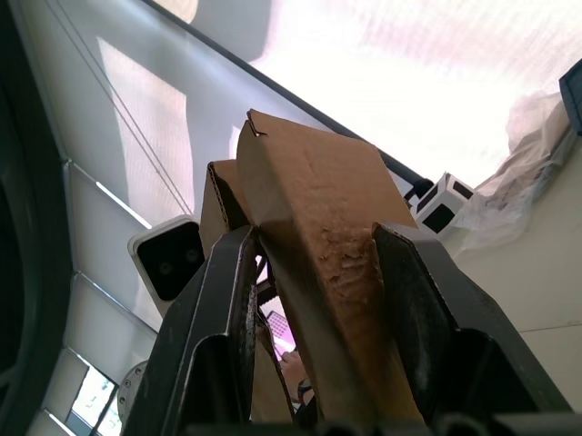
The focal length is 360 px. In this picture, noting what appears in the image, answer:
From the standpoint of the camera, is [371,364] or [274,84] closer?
[371,364]

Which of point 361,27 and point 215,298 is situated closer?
point 215,298

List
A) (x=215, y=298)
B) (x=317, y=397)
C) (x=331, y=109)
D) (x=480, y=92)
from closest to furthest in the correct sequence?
(x=215, y=298) < (x=317, y=397) < (x=480, y=92) < (x=331, y=109)

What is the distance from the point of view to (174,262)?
0.227 m

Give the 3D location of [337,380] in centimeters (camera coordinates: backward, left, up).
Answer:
(-8.3, -1.1, -3.8)

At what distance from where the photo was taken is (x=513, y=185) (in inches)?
18.40

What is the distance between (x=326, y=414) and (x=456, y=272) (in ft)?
0.162

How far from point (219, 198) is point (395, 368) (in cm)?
7.6

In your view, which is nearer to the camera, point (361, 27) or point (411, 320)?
point (411, 320)

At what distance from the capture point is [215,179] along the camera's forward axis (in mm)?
125

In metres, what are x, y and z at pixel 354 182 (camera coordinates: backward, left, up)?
(-0.112, -0.020, 0.011)

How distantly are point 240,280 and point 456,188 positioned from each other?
0.668 m

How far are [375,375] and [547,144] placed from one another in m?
0.523

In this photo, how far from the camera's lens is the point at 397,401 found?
0.076 metres

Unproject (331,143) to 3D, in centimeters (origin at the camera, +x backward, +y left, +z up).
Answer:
(-11.6, -1.4, 2.4)

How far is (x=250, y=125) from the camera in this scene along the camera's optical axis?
104 millimetres

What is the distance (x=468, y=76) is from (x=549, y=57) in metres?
0.144

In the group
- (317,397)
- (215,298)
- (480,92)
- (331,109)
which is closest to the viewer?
(215,298)

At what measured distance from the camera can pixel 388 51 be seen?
0.814 metres

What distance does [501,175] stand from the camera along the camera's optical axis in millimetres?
560

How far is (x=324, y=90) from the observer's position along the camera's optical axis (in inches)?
39.76

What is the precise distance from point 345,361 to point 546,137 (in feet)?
1.772

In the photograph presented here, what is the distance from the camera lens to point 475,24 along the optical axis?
0.668 metres
